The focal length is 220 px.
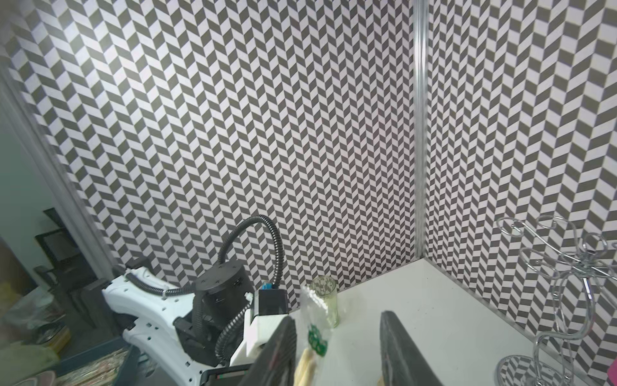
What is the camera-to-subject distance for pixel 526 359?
1.735ft

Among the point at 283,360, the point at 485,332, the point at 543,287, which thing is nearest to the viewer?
the point at 283,360

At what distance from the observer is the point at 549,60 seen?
1.342 feet

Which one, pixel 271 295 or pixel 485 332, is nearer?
pixel 271 295

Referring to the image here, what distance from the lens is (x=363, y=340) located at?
63.6 cm

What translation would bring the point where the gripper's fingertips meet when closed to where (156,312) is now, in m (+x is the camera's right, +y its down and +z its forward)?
(-0.258, 0.105, 0.228)

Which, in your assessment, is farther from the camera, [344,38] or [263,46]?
[344,38]

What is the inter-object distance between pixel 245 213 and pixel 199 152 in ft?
0.660

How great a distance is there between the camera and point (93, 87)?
0.478 meters

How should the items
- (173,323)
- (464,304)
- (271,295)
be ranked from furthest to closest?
(464,304) > (173,323) > (271,295)

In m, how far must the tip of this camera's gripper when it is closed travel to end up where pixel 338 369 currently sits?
0.599

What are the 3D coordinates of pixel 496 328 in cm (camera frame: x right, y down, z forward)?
(48.7, 33.9, 61.6)

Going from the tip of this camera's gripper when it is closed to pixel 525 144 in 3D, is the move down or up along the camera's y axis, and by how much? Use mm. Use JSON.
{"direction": "up", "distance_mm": 171}

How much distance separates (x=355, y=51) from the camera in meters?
0.632

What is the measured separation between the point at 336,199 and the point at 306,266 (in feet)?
0.835

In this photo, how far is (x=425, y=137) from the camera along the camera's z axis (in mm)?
748

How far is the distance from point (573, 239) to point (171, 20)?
963 mm

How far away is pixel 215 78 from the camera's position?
544mm

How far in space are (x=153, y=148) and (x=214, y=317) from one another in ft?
1.609

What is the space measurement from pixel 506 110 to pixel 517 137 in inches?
2.54

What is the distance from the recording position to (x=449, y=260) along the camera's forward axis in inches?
29.92

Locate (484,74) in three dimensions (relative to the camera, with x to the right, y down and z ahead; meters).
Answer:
(0.387, -0.293, 0.525)

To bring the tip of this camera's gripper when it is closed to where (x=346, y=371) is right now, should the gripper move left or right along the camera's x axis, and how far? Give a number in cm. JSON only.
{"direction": "right", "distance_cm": 5.1}

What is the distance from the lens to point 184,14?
49.4 cm

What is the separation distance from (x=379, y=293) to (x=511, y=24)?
30.30 inches

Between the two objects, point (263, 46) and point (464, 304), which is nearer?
point (263, 46)

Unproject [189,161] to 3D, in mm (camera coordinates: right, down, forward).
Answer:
(-366, -101, 575)
